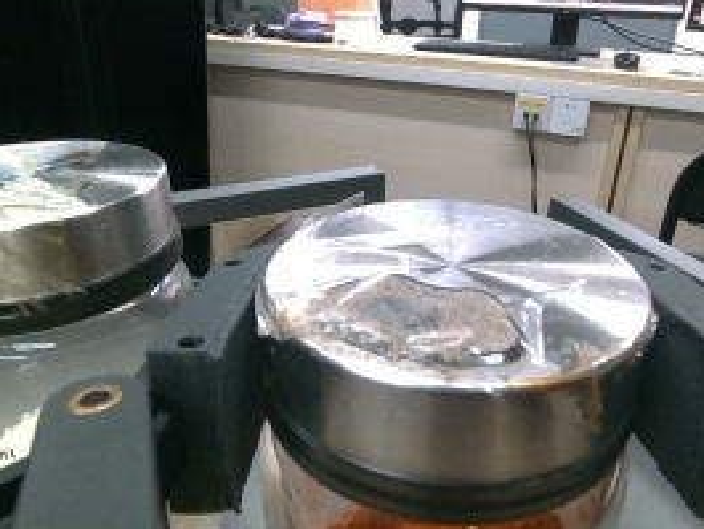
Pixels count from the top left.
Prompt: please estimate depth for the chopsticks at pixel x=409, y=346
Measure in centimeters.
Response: I don't see any chopsticks in this image.

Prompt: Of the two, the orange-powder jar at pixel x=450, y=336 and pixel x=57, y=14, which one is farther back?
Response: pixel x=57, y=14

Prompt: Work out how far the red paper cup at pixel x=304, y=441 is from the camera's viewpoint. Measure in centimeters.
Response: There isn't a red paper cup in this view.

